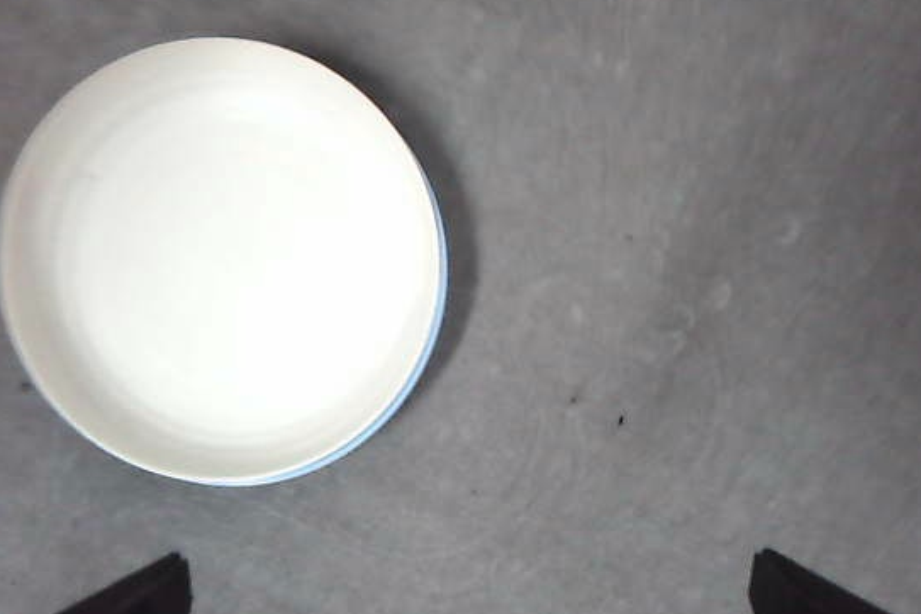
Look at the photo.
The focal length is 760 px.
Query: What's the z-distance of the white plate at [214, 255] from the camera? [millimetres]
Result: ~372 mm.
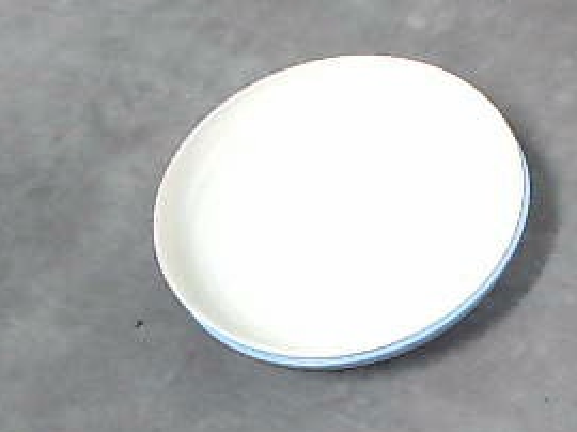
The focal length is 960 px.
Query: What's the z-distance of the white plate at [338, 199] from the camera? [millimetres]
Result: ~542 mm.
